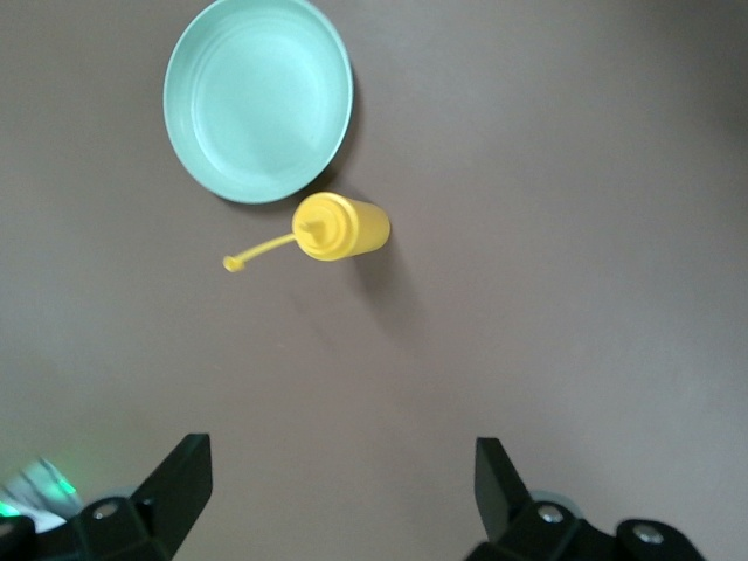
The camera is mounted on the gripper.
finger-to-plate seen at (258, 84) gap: 15.8 inches
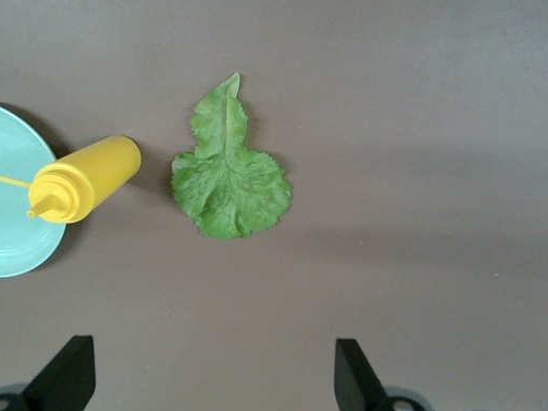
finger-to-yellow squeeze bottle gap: 7.4 inches
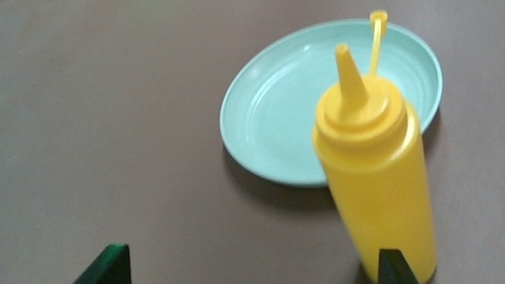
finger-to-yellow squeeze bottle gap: 2.5 inches
